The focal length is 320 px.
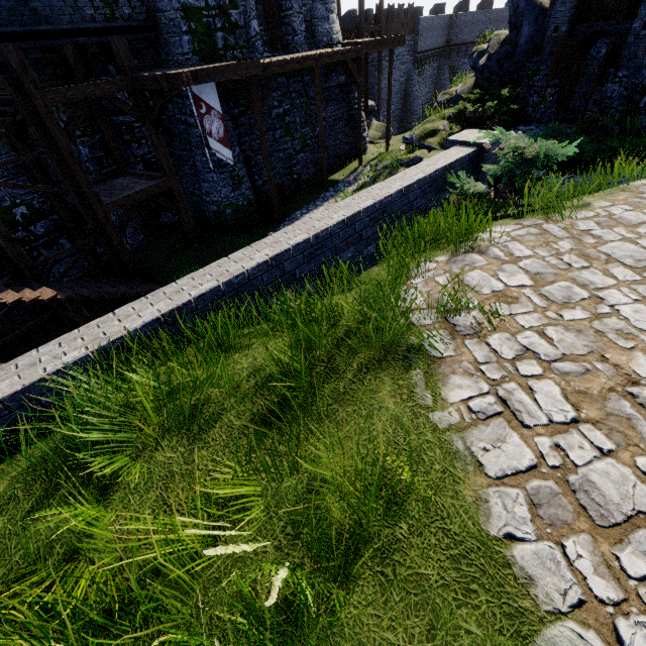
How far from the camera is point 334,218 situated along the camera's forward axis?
4.97 m

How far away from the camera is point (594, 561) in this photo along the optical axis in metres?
1.60

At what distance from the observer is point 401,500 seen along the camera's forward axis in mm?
1889

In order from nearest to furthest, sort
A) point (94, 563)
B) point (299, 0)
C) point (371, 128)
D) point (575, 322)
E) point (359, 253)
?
point (94, 563) → point (575, 322) → point (359, 253) → point (299, 0) → point (371, 128)

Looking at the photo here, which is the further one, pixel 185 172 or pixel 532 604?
pixel 185 172

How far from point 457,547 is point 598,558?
0.67 m

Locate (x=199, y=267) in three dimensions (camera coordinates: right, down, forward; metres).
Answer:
(-4.93, -2.20, 12.89)

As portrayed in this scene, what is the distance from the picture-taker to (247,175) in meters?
15.6

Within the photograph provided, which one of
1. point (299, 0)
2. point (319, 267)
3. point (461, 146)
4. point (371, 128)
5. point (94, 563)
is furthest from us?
point (371, 128)

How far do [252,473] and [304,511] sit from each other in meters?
0.57

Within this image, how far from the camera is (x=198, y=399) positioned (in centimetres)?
260

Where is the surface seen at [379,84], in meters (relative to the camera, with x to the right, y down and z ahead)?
(4.81, -20.51, 27.75)

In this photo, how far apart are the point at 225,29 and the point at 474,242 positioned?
15.9 meters

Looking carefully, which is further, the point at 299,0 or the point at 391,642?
the point at 299,0

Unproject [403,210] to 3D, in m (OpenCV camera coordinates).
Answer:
(1.49, -2.09, 6.01)

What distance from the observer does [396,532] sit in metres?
1.77

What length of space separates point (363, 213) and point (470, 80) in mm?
15750

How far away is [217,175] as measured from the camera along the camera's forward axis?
14.3m

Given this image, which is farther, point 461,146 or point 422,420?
point 461,146

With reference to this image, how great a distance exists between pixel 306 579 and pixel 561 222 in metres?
4.79

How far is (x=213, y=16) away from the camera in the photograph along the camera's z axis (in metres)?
12.9

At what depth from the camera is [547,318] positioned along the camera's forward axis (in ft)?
9.45

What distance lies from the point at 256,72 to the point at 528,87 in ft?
37.3
